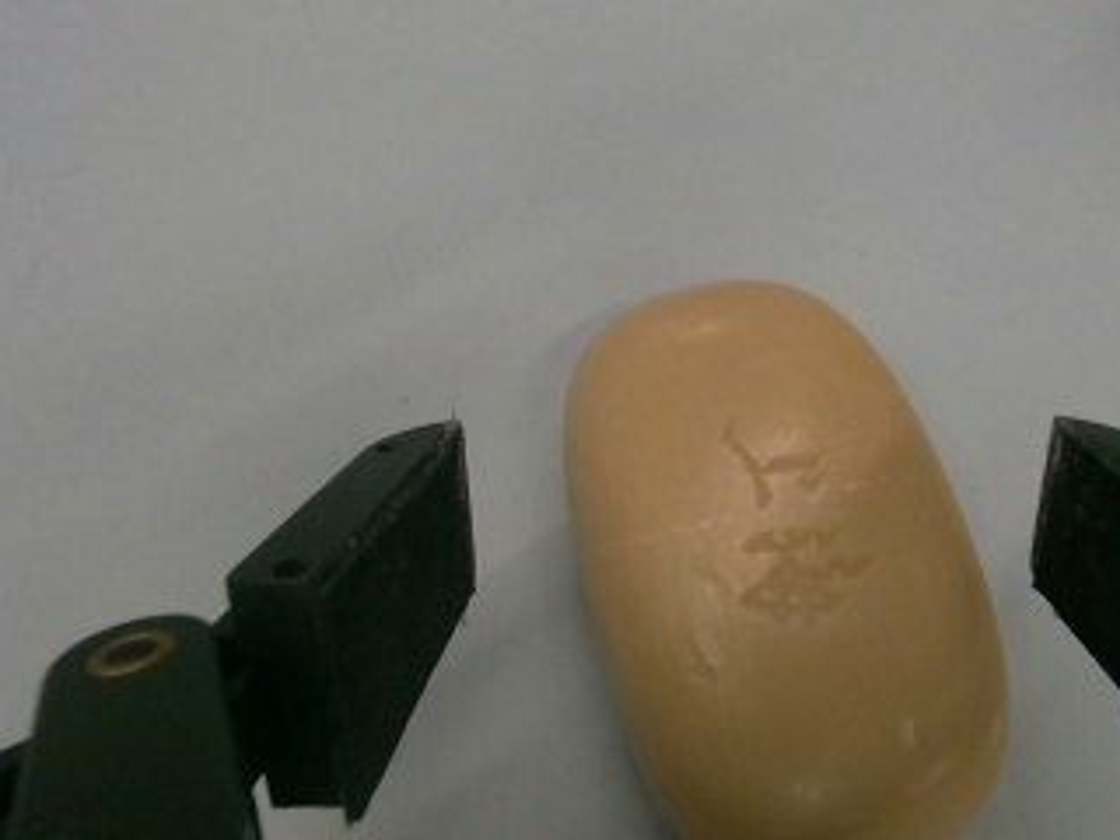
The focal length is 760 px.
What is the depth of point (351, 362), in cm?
14.2
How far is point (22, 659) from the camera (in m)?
0.119
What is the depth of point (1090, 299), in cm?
15.3
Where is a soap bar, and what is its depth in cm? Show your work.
Pixel: (785, 582)
Edges: (595, 628), (961, 520)
Size in pixels = sqrt((961 - 595)**2 + (628 - 520)**2) = 382 px
Actual size ~ 5.6 cm
Distance from the camera = focal length * actual size / size in pixels = 760 * 5.6 / 382 = 11.1 cm
